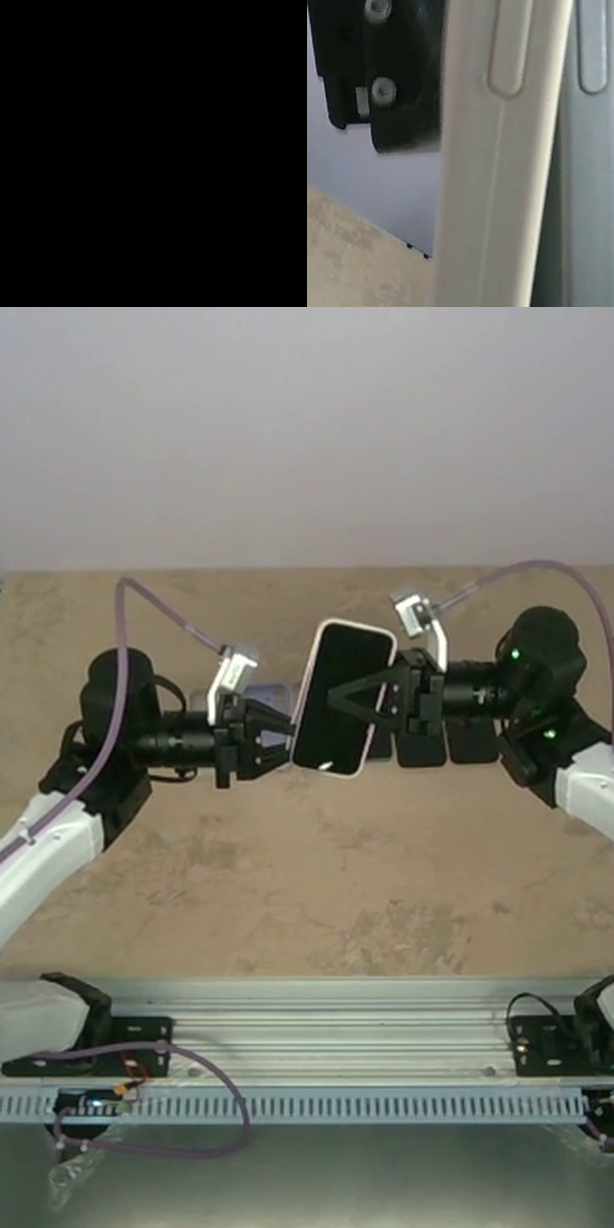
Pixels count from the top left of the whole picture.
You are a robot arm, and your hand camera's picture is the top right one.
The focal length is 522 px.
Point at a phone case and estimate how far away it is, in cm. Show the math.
Pixel: (485, 219)
Edges: (440, 198), (543, 208)
Apparent size = √((543 - 440)² + (208 - 198)²) = 103 px
Real size ≈ 1.2 cm
Depth = focal length · real size / apparent size = 522 · 1.2 / 103 = 6.1 cm
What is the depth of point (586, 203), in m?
0.066
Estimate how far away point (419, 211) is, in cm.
80.2
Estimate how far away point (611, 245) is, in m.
0.068
